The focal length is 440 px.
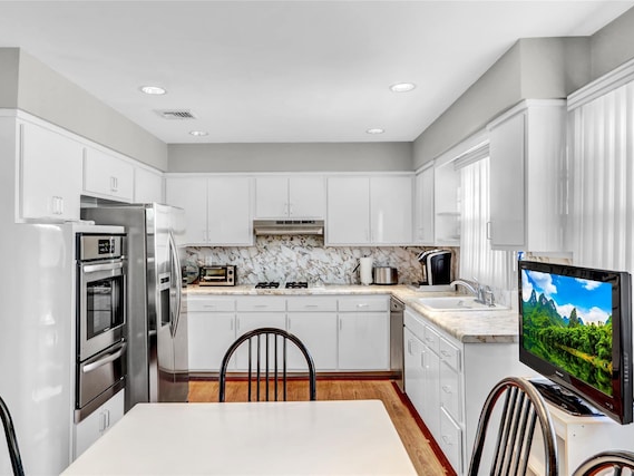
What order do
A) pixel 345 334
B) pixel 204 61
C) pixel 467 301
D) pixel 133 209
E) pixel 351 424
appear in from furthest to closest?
pixel 345 334 → pixel 467 301 → pixel 133 209 → pixel 204 61 → pixel 351 424

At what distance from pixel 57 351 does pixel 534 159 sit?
272 centimetres

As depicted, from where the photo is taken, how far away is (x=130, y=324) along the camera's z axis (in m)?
3.06

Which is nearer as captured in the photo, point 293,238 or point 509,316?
point 509,316

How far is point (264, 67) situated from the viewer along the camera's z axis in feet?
8.63

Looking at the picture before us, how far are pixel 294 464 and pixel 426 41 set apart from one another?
6.74ft

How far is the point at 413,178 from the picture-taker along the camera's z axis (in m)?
4.79

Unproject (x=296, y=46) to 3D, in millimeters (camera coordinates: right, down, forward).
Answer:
(-106, -1013, 2344)

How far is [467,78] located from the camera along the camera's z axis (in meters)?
2.83

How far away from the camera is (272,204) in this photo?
4.77 meters

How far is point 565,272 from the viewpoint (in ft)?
5.87

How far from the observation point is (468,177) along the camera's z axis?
3.85m

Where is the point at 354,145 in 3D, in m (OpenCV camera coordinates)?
(0.41, -1.00, 4.79)

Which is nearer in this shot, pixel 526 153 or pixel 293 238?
pixel 526 153

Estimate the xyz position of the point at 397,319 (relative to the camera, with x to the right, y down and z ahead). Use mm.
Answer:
(745, 755, 4116)

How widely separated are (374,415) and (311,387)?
40cm

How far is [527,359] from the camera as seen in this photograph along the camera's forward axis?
2143 millimetres

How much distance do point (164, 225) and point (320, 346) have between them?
6.58 feet

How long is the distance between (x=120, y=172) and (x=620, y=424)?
3618mm

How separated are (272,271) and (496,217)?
2.92 meters

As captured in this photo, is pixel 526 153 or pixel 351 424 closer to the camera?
pixel 351 424

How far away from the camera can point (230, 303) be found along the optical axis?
4411 mm

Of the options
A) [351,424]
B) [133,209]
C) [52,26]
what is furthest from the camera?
[133,209]
